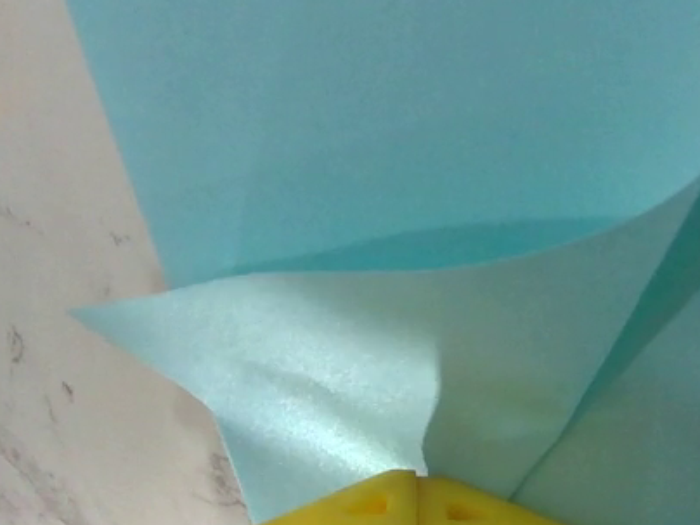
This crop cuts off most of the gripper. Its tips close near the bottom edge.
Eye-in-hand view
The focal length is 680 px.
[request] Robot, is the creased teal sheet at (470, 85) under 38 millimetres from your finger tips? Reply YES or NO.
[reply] NO
